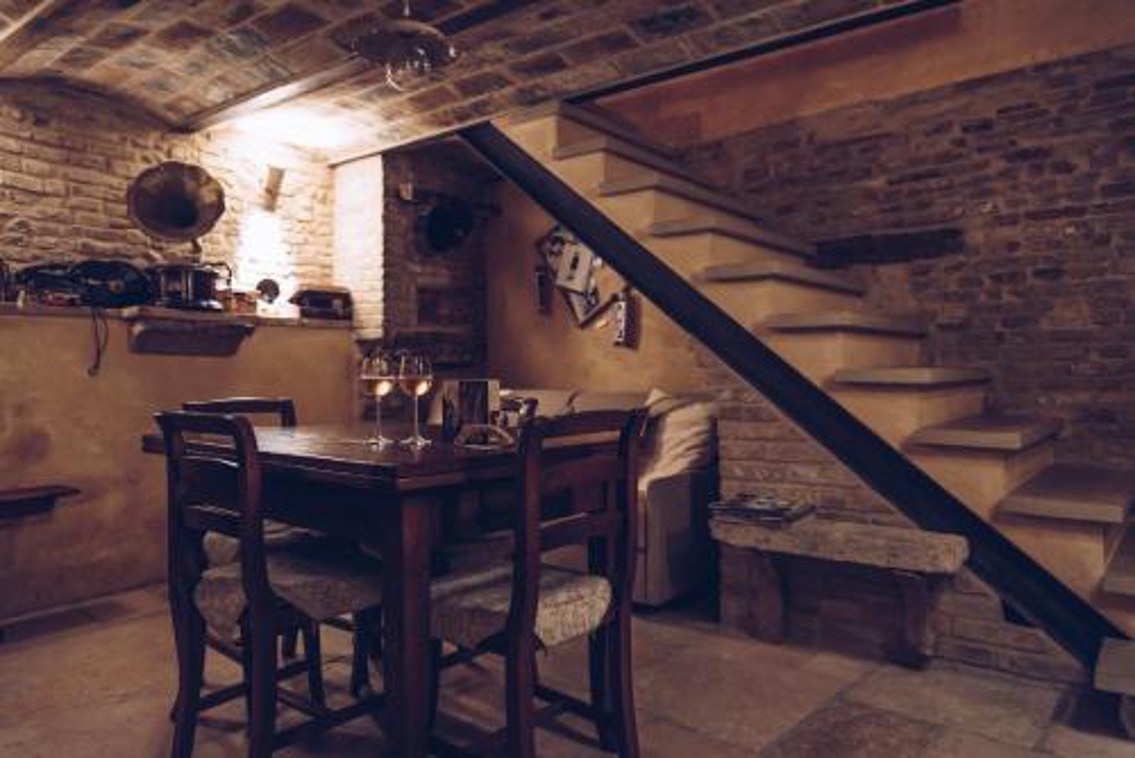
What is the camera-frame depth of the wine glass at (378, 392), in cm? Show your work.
Opposite edges: (372, 351), (385, 446)
Actual span across the line of sight: about 26.9 cm
Apparent span = sqrt((385 - 372)^2 + (446 - 351)^2) = 96 px
Focal length: about 790 px
Depth = focal length * actual span / apparent span = 790 * 26.9 / 96 = 221.4 cm
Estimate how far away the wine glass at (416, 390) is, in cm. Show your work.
Opposite edges: (415, 355), (415, 448)
Actual span across the line of sight: about 25.7 cm
Apparent span = 448 - 355 = 93 px
Depth = focal length * actual span / apparent span = 790 * 25.7 / 93 = 218.3 cm
